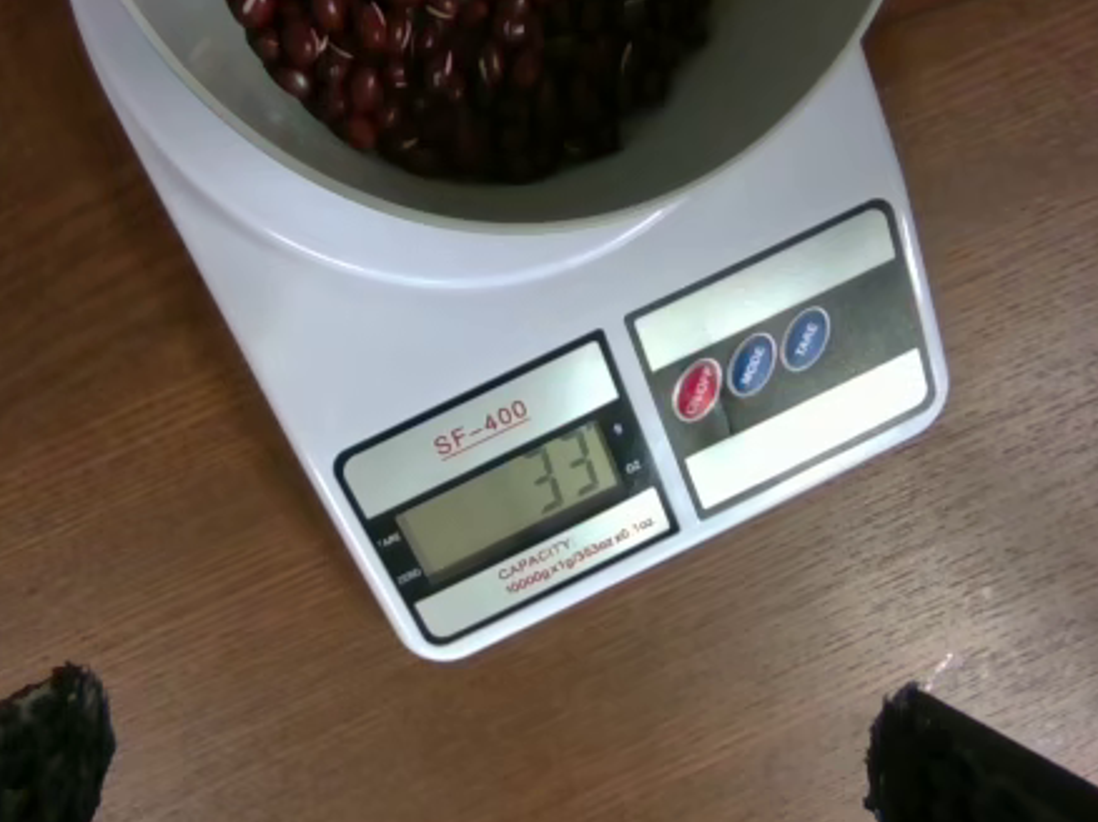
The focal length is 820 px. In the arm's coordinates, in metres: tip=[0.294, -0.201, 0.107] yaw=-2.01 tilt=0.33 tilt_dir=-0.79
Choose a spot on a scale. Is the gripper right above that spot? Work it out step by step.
Scale: at (562, 397)
Going straight down, the gripper lands at: (451, 523)
Gap right in the picture ≈ 0.025 m
Gap up in the picture ≈ 0.031 m
Picture right, in the arm's axes = (cos(yaw), sin(yaw)) = (cos(-2.01), sin(-2.01)) = (-0.425, -0.905)
Picture up, in the arm's axes = (-sin(yaw), cos(yaw)) = (0.905, -0.425)
Move = gap right · picture right + gap up · picture up = 0.025 · (-0.425, -0.905) + 0.031 · (0.905, -0.425) = (0.017, -0.036) m
New position = tip + move = (0.294, -0.201) + (0.017, -0.036) = (0.311, -0.237) m
Length of the move = √(0.017² + (-0.036)²) = 0.040 m
Lined up (within 0.02 m)? 0.040 ≥ 0.02, so no
